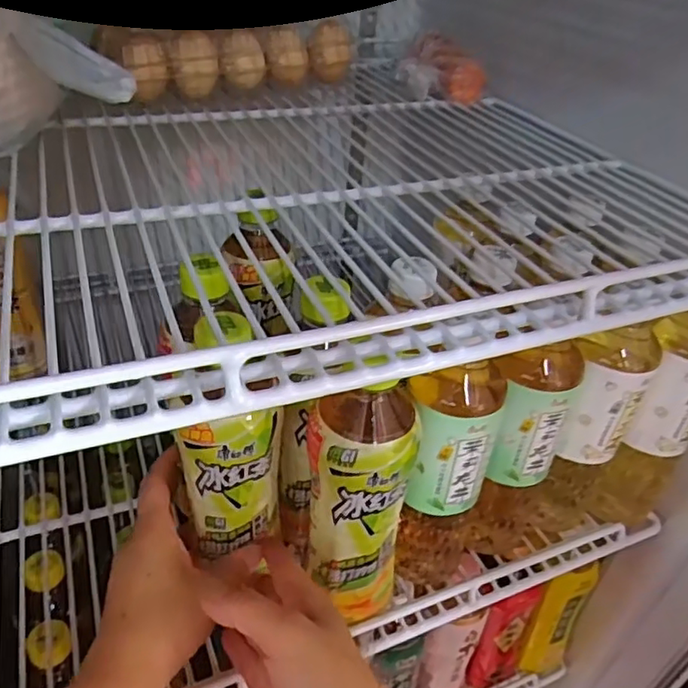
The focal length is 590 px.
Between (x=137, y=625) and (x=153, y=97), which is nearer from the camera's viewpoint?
(x=137, y=625)

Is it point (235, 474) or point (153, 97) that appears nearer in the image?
point (235, 474)

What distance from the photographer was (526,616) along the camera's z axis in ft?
1.92

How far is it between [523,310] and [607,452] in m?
0.20

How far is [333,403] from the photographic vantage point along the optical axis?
323mm

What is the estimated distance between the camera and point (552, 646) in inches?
25.54

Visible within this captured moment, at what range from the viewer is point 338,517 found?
1.122 feet

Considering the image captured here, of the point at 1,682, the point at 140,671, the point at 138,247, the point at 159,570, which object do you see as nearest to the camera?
the point at 140,671

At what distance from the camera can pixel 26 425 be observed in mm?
202

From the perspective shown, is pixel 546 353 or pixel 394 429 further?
pixel 546 353

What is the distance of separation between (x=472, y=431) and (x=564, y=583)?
32.9cm

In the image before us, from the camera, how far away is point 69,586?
42.5 cm

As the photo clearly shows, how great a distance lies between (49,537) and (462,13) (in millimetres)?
675

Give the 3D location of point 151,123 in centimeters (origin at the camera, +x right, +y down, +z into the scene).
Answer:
(-15.6, -17.9, 47.7)

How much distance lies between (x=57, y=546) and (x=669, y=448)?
46.4cm

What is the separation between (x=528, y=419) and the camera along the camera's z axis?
37.5 cm

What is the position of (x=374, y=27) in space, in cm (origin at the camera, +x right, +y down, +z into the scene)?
(3.6, -37.6, 69.9)

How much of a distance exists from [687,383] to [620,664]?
1.252ft

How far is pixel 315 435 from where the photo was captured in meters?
0.32

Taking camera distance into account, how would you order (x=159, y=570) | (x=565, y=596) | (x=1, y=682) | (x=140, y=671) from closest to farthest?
(x=140, y=671) → (x=159, y=570) → (x=1, y=682) → (x=565, y=596)

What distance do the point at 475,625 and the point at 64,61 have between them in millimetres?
542

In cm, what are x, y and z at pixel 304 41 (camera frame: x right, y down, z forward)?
(-3.6, -27.4, 53.2)

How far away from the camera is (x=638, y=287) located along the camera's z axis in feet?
1.01
